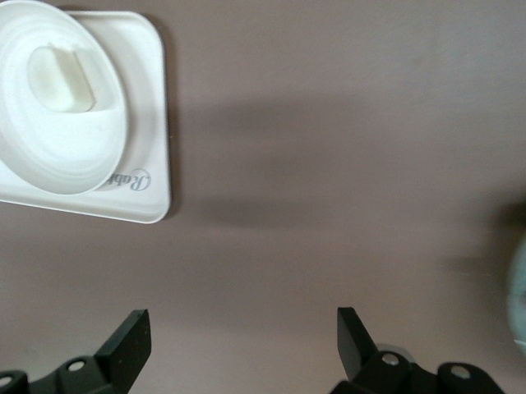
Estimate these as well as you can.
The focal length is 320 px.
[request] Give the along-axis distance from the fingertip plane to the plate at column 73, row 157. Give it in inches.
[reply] 8.7 in forward.
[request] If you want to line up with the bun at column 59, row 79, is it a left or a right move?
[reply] That's left.
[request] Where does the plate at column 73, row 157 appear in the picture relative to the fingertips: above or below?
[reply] The plate at column 73, row 157 appears above the fingertips in the picture.
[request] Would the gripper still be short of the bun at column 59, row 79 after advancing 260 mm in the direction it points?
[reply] Nope.
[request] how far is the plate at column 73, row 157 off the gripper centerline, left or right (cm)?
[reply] 21.3 cm to the left or so.
